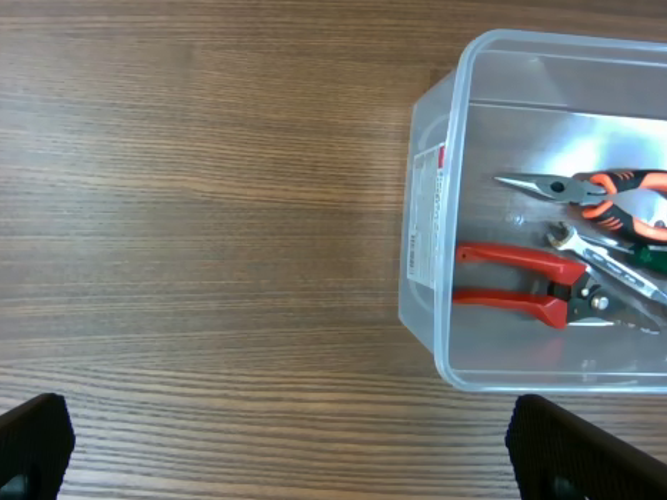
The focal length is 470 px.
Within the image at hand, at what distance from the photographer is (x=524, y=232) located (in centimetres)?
35.6

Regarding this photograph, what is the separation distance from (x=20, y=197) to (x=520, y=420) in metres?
0.316

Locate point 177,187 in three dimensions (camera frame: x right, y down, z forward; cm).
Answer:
(-10.5, -4.2, 30.5)

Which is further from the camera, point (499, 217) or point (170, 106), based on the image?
point (499, 217)

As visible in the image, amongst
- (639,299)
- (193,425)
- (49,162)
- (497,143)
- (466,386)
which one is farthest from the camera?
(639,299)

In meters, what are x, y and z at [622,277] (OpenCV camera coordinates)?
(0.221, 0.022, 0.374)

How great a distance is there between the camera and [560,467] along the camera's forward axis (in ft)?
0.265

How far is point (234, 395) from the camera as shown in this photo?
0.325 metres

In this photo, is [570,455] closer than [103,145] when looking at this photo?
Yes

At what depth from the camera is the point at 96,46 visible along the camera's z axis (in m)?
0.287

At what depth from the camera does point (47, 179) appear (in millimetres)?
288

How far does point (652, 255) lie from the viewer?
366mm

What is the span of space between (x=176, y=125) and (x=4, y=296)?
0.530ft

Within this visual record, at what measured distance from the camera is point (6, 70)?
27.7 cm

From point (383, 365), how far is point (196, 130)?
21.2 cm

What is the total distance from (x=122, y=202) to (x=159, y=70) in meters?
0.090

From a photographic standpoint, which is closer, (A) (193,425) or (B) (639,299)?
(A) (193,425)

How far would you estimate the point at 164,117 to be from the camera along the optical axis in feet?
0.981

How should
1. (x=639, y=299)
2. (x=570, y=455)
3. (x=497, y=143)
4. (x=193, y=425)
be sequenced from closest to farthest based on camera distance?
(x=570, y=455)
(x=193, y=425)
(x=497, y=143)
(x=639, y=299)

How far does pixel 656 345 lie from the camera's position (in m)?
0.386

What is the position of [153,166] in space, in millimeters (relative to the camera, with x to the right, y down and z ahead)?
(-120, -56, 300)

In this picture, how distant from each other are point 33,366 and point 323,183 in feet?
0.768

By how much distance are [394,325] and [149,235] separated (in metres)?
0.185
